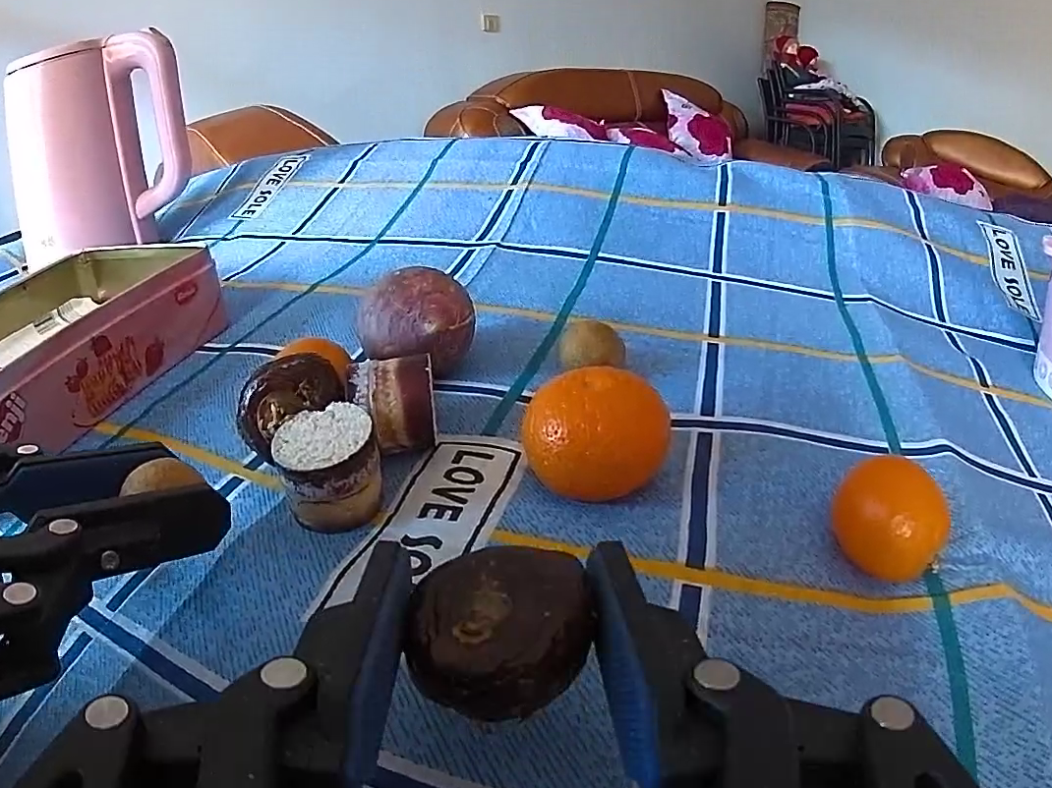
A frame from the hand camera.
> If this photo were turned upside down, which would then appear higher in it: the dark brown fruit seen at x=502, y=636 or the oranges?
The dark brown fruit
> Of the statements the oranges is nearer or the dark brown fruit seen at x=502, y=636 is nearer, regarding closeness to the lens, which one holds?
The dark brown fruit is nearer
